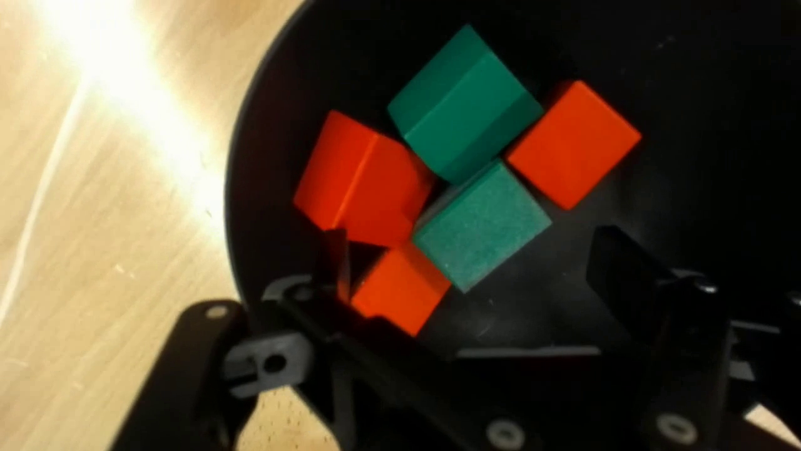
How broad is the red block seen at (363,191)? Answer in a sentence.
Width-wise, the red block seen at (363,191) comes in at 0.043 metres.
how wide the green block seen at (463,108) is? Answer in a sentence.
A gripper closing on the green block seen at (463,108) needs an opening of about 0.036 metres.
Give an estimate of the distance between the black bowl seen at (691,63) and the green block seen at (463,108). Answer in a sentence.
The green block seen at (463,108) lies at a distance from the black bowl seen at (691,63) of about 0.067 metres.
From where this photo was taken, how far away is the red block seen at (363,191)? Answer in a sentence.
The depth of the red block seen at (363,191) is 0.146 metres.
